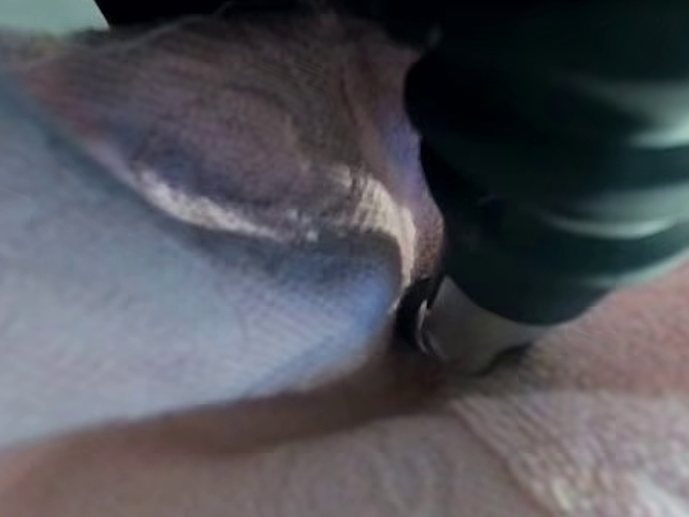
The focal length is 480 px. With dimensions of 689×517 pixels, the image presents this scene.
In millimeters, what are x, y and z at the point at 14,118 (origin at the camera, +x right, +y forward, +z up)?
(-63, 90, 27)

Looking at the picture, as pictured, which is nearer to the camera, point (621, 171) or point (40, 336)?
point (621, 171)

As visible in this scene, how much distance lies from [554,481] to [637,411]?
2.0cm

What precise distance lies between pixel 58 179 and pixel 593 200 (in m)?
0.097

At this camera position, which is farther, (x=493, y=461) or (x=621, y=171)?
(x=493, y=461)

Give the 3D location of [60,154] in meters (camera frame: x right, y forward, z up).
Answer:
(-0.058, 0.096, 0.021)

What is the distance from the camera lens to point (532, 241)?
0.078 metres

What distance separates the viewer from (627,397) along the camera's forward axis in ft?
0.301

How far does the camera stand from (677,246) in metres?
0.076

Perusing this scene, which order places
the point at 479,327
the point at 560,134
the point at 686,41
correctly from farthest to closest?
the point at 479,327, the point at 560,134, the point at 686,41

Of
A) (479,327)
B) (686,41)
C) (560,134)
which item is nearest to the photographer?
(686,41)

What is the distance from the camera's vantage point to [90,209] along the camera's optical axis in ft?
0.322

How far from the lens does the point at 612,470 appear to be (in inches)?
3.42

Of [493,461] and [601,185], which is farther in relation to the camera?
[493,461]

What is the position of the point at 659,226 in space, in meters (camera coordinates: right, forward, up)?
(0.046, 0.071, 0.005)

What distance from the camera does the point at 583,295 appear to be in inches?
3.13

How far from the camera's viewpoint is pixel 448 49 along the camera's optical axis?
0.220 feet

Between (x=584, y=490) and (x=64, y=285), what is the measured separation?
10.7 cm

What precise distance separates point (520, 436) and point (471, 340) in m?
0.021

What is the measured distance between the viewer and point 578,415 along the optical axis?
3.62 inches

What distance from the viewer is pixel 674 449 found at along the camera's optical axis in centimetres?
8.6
